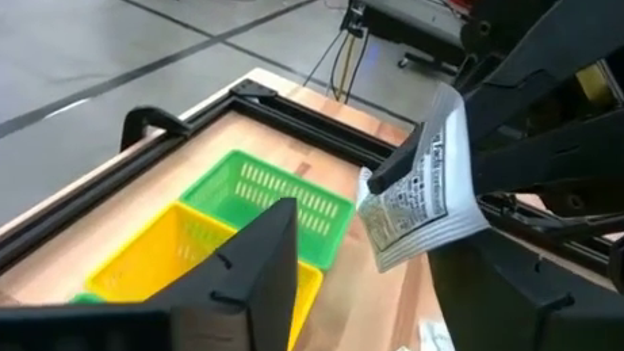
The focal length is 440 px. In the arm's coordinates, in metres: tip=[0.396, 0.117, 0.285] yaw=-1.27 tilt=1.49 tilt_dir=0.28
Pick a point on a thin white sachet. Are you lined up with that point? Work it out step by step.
Thin white sachet: at (424, 213)
Where the gripper would land if lowered straight down: (367, 218)
Offset right in the picture ≈ 0.006 m
Offset up in the picture ≈ -0.015 m
Picture right, in the arm's axes = (cos(yaw), sin(yaw)) = (cos(-1.27), sin(-1.27)) = (0.296, -0.955)
Picture up, in the arm's axes = (-sin(yaw), cos(yaw)) = (0.955, 0.296)
Move = offset right · picture right + offset up · picture up = 0.006 · (0.296, -0.955) + (-0.015) · (0.955, 0.296) = (-0.013, -0.010) m
Target = tip + move = (0.396, 0.117) + (-0.013, -0.010) = (0.383, 0.107) m
Length of the move = √((-0.013)² + (-0.010)²) = 0.016 m
Lined up (within 0.02 m)? 0.016 < 0.02, so yes
